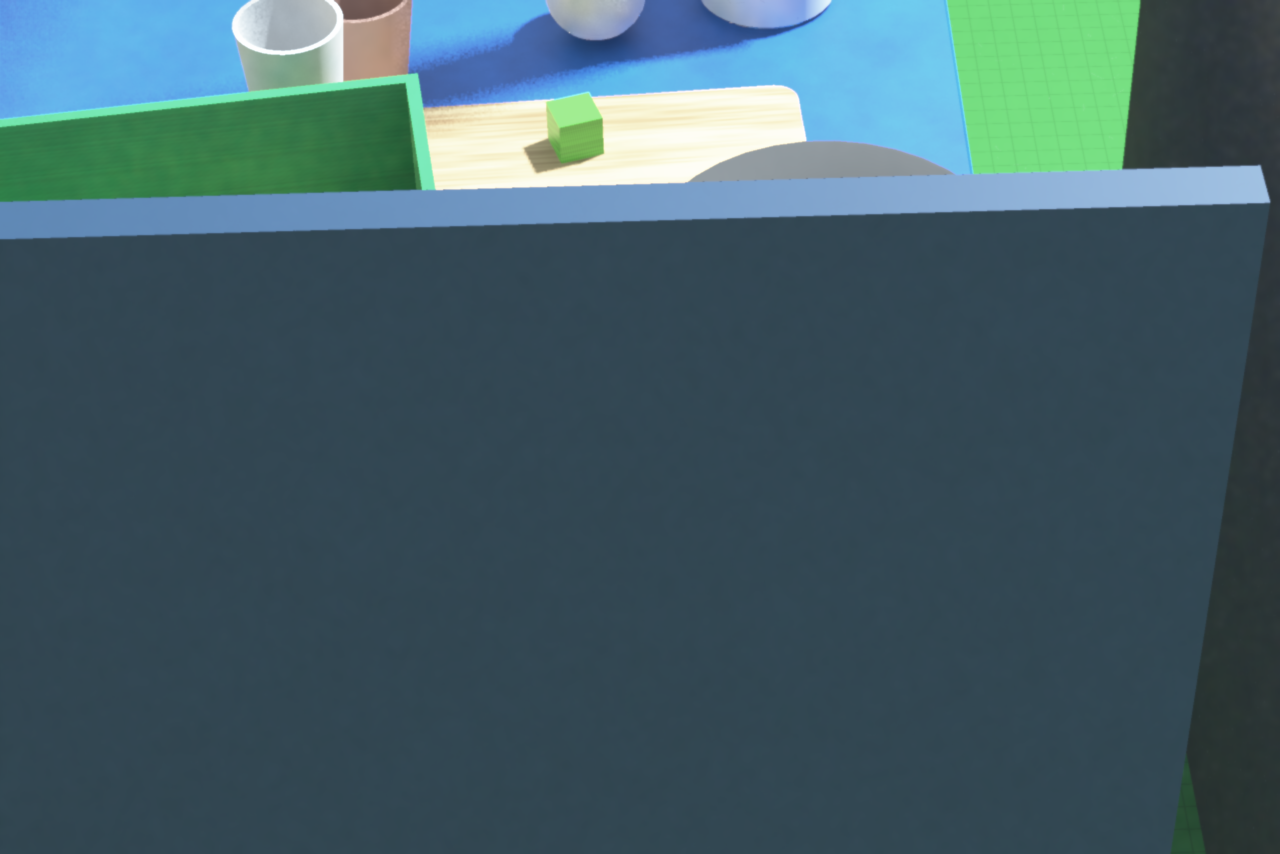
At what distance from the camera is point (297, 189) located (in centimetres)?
174.7

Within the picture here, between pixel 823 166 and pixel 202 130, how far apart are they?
1.239 feet

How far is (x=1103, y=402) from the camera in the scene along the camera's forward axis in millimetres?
1055

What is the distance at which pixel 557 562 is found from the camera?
110.7 centimetres

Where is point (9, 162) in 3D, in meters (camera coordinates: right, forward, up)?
(-0.362, 1.703, 0.152)

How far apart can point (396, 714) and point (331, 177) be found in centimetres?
64.2

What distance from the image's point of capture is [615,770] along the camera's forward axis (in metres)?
1.189

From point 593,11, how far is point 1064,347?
907mm

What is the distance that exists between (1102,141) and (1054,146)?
0.051 metres

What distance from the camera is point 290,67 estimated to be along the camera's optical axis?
5.743ft

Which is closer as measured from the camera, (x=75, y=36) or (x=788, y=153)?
(x=788, y=153)

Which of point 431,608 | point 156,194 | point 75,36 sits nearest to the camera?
point 431,608

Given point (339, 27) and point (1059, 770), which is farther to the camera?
point (339, 27)

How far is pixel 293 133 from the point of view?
171.9cm

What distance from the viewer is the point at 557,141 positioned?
72.30 inches

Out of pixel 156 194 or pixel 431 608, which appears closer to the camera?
pixel 431 608

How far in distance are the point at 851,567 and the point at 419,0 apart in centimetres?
95.4

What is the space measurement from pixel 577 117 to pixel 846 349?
0.817 m

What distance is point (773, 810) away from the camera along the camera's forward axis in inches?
47.54

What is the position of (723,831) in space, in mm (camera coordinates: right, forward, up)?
(34, 1216, -166)

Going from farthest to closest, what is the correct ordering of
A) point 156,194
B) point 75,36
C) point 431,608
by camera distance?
1. point 75,36
2. point 156,194
3. point 431,608

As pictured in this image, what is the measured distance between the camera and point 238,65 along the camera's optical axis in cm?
192.6

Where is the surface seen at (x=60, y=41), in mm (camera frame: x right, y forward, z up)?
(-381, 1951, 254)
